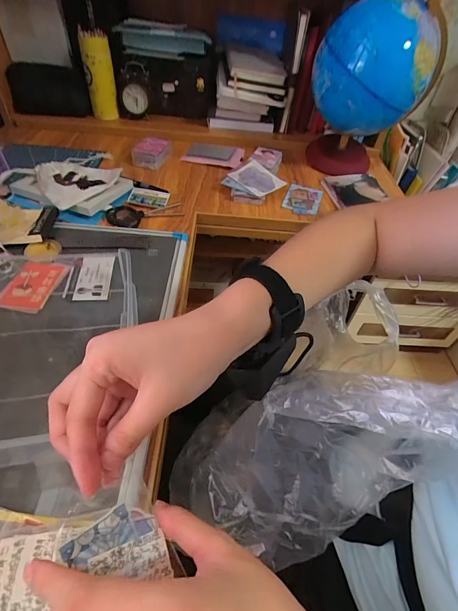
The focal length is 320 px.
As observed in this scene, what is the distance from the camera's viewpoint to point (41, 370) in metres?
0.332

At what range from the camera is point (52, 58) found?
0.777 meters

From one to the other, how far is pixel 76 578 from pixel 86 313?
11.83 inches

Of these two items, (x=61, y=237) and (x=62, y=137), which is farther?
(x=62, y=137)

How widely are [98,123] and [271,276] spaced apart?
77.8 centimetres

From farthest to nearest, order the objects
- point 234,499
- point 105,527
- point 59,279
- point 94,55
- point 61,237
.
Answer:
point 94,55 → point 61,237 → point 59,279 → point 234,499 → point 105,527

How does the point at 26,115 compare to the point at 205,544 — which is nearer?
the point at 205,544

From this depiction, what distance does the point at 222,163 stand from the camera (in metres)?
0.715

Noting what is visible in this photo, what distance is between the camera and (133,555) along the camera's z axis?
6.50 inches

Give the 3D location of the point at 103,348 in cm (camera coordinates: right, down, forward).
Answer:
(-6.9, 2.4, 17.7)

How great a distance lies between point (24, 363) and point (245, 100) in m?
0.728

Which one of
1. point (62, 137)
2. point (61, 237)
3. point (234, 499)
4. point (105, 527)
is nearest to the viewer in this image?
point (105, 527)

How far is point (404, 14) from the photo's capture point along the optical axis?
0.542m

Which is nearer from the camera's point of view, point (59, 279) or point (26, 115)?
point (59, 279)

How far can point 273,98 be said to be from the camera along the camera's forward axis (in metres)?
0.757

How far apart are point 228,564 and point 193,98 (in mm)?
935

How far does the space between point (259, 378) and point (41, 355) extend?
24.1 centimetres

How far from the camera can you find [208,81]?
32.31 inches

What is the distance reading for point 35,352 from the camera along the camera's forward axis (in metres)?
0.344

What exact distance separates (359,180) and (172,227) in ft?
1.411

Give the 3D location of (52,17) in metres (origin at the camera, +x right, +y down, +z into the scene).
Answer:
(-0.386, -0.630, 0.701)

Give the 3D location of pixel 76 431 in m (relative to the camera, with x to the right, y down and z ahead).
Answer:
(-0.082, 0.068, 0.172)

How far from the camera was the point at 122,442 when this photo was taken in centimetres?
17.7
